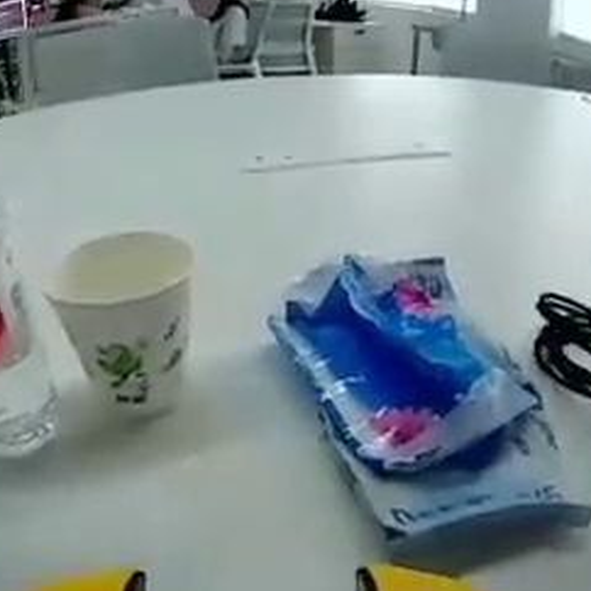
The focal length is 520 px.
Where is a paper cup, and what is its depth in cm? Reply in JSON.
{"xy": [125, 318], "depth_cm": 22.5}
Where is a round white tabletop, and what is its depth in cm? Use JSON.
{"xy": [482, 206], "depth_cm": 49.3}
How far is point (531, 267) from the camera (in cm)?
39.5
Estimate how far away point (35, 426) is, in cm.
24.9
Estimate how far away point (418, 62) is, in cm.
285.5
